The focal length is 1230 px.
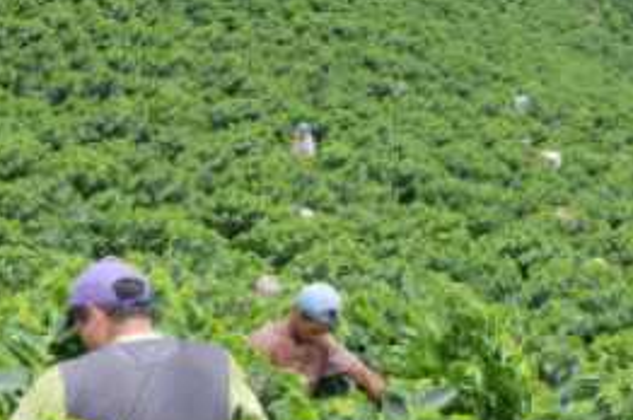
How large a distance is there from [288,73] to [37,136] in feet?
21.0

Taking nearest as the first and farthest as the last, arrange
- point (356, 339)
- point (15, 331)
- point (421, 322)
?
1. point (15, 331)
2. point (421, 322)
3. point (356, 339)

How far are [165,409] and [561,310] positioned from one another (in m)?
8.64

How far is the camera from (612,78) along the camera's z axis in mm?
28467

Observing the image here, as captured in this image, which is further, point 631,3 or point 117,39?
point 631,3

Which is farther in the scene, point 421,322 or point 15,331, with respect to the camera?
point 421,322

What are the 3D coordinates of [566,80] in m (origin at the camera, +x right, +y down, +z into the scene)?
(5.28, -2.73, 25.80)

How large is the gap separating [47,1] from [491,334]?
56.5ft

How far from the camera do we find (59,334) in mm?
4342

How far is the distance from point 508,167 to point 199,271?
9400mm

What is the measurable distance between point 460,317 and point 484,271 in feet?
29.0

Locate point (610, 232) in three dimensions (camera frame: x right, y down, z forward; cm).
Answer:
(382, 30, 1583)

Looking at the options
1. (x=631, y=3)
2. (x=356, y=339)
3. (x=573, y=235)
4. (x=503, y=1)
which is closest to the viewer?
(x=356, y=339)

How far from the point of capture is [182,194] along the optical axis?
581 inches

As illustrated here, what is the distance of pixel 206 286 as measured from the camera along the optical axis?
26.0 ft

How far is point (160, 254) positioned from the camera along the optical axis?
12.1m

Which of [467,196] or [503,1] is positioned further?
[503,1]

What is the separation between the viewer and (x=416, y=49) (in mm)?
24240

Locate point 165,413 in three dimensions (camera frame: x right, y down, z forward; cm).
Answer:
(-41, 56, 335)

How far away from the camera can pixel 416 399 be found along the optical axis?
3.73 meters

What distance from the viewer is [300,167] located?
1672cm

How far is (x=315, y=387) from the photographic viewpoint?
16.6 feet

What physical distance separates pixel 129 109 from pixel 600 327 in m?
8.17
